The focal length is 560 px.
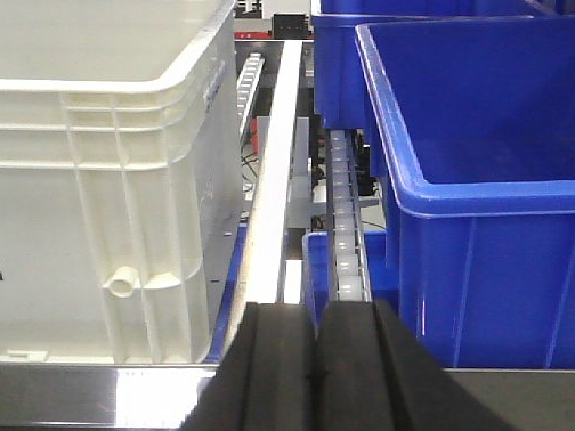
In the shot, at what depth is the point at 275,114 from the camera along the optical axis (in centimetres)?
81.9

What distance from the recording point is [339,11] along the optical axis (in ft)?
3.821

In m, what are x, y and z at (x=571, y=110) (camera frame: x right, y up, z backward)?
(0.397, 0.148, -0.771)

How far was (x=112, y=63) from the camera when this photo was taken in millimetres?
597

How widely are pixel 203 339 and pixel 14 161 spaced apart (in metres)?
0.185

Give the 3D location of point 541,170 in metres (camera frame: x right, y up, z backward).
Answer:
(0.324, 0.058, -0.708)

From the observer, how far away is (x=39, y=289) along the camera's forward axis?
41.1 cm

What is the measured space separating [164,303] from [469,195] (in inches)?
8.65

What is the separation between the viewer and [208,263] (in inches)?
17.63

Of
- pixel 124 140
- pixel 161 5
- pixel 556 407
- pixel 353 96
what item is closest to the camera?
pixel 124 140

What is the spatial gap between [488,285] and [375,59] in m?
0.296

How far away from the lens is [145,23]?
0.577 m

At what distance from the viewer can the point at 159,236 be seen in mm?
386

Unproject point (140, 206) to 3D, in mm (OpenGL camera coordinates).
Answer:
(-95, 6, -373)

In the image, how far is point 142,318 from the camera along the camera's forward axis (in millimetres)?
411

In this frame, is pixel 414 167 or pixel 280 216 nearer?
pixel 414 167

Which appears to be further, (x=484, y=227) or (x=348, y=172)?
(x=348, y=172)

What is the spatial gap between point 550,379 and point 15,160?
39.3cm

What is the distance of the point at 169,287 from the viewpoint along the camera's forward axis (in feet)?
1.299

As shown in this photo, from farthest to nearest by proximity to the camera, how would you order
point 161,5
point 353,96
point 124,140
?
point 353,96, point 161,5, point 124,140

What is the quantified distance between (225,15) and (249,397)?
467 millimetres

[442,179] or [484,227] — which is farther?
[442,179]

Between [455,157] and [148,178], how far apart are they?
0.512 m
